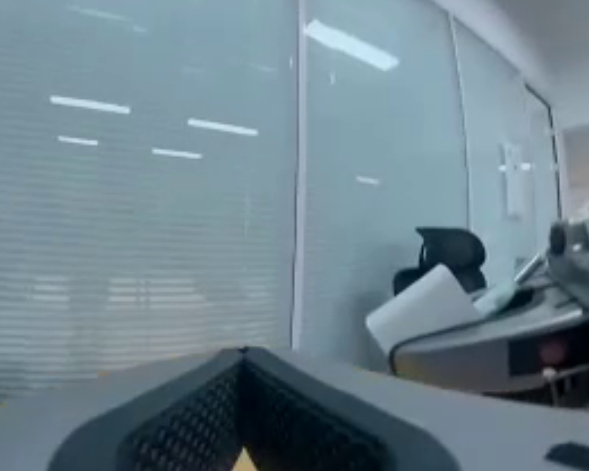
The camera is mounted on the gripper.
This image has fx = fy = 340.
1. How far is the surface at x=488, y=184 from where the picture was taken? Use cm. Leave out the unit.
182.2
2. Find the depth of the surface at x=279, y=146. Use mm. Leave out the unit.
1018
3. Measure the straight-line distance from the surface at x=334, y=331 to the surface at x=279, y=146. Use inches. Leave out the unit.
25.1
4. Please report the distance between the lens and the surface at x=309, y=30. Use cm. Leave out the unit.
106.9
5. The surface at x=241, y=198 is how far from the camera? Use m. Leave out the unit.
0.952
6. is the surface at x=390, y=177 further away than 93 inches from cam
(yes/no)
No
